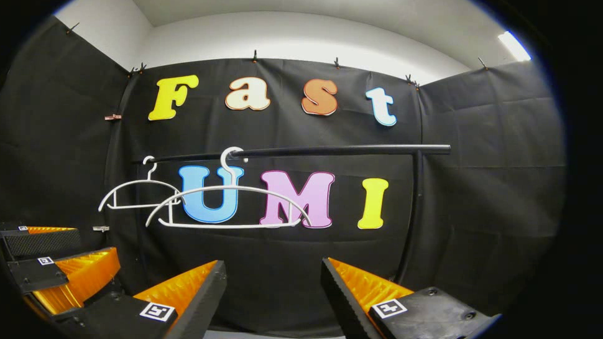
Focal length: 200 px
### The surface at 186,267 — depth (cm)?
The depth is 80.7 cm.

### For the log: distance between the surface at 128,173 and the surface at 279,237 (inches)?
I get 35.4 in.

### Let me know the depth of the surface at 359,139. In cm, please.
The surface at 359,139 sits about 103.2 cm away.

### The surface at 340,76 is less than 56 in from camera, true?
yes

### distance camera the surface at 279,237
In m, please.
It's roughly 0.890 m from the lens.

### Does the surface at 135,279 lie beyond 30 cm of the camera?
yes

